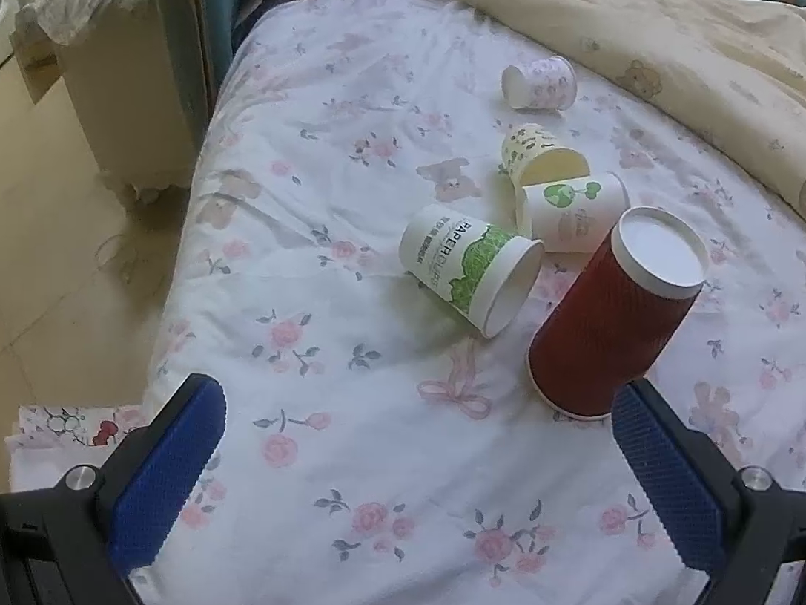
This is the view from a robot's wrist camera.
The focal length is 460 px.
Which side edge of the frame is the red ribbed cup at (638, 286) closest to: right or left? Right.
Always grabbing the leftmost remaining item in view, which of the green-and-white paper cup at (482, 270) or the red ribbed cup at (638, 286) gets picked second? The red ribbed cup.
